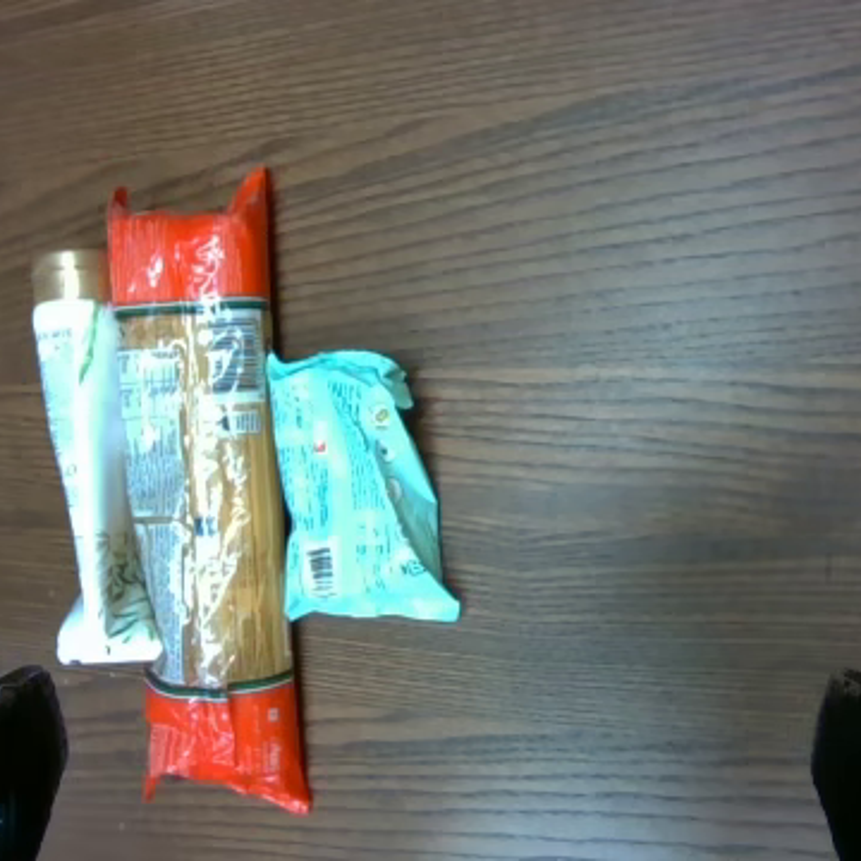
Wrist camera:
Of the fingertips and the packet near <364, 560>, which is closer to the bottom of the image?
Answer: the fingertips
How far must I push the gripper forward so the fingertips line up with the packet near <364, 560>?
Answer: 225 mm
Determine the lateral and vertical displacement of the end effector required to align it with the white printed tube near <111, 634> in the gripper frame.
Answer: left by 158 mm; down by 174 mm
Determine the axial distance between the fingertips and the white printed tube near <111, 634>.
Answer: 224 mm
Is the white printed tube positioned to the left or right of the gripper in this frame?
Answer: left
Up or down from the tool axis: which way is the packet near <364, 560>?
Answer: down
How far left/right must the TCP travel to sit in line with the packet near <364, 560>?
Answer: left by 34 mm
